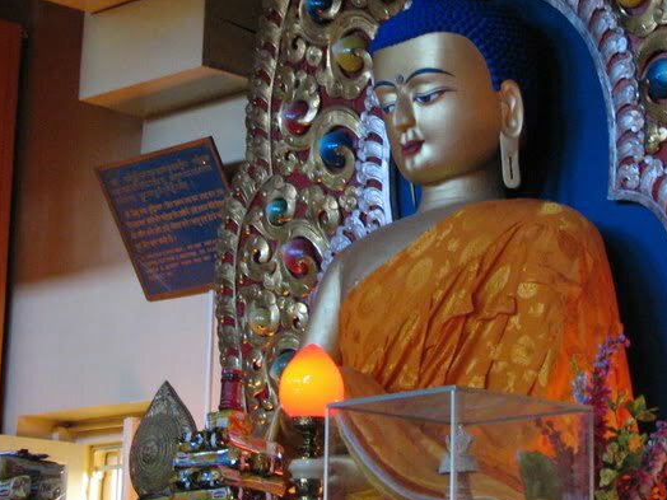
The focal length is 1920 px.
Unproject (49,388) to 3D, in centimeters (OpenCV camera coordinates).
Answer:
(-105, 51, 711)

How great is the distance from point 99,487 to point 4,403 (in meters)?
0.55

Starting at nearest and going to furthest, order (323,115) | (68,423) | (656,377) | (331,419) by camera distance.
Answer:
(331,419) < (656,377) < (323,115) < (68,423)

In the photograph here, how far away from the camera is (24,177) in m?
7.49

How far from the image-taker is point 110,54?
6.40 m

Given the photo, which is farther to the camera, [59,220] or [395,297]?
[59,220]

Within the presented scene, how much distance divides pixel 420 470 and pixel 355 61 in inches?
97.0

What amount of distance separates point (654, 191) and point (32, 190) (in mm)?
3325

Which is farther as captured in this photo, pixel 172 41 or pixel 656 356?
pixel 172 41

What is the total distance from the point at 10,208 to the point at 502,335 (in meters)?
3.34

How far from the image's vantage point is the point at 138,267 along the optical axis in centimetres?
658

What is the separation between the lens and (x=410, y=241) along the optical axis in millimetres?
4932

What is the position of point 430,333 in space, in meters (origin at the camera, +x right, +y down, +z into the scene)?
(0.24, 0.21, 4.71)

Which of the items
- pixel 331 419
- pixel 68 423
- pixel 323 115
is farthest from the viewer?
pixel 68 423

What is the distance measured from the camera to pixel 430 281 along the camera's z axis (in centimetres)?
475

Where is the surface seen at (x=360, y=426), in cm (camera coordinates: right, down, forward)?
(5, 31, 337)

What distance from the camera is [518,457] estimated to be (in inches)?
131

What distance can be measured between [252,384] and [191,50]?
3.90 feet

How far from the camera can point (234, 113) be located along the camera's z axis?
645cm

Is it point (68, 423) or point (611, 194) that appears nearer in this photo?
point (611, 194)

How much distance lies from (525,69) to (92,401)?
8.26ft

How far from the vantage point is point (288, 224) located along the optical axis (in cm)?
562

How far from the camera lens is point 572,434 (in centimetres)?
344
